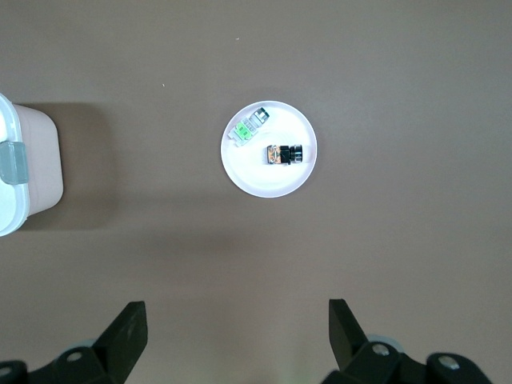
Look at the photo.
### What vertical jog, in the end effector's frame, puts the fingertips in line with the switch at (284, 154)?
Looks like 8.3 cm up.

### Distance the end effector must still advance to come level with the switch at (284, 154)?
Looks like 43.7 cm.

### do i go right to grab the switch at (284, 154)?
Yes.

